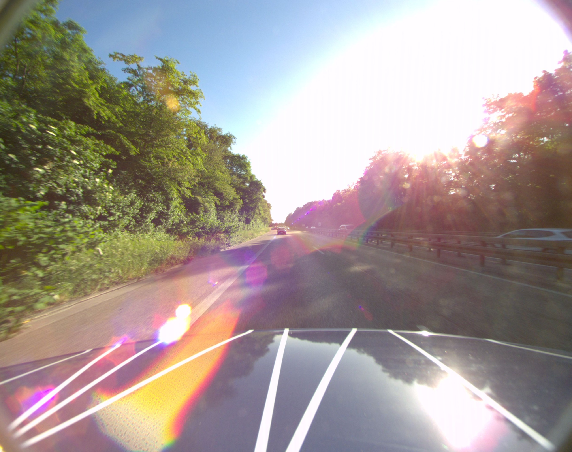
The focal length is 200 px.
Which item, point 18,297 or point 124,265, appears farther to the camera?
point 124,265

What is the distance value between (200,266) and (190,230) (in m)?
7.01

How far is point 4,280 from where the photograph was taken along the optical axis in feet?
12.9

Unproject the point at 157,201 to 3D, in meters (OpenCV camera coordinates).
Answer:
(-8.18, -1.67, 12.64)

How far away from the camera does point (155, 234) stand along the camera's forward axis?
12.2m

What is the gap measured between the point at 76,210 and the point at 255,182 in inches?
1295

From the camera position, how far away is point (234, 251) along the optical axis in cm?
1430

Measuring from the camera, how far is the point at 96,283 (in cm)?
505

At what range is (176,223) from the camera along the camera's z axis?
14935mm

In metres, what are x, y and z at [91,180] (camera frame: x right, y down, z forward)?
(-7.74, -1.88, 7.92)

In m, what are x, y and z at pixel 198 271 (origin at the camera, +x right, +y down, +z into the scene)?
(-3.61, 1.74, 8.19)

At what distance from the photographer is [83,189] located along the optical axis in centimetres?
765

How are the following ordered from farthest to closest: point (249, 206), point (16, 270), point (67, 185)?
point (249, 206) → point (67, 185) → point (16, 270)

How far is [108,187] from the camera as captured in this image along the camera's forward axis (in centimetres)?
868

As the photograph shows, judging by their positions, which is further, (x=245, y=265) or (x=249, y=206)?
(x=249, y=206)

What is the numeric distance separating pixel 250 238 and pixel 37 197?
67.0 ft

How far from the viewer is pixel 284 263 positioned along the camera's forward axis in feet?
29.4

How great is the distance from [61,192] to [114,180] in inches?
105

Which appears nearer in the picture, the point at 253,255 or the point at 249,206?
the point at 253,255

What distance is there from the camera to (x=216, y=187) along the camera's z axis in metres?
28.6

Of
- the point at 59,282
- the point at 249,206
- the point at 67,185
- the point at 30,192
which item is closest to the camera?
the point at 59,282

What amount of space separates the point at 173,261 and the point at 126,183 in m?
5.52

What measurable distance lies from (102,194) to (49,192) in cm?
145
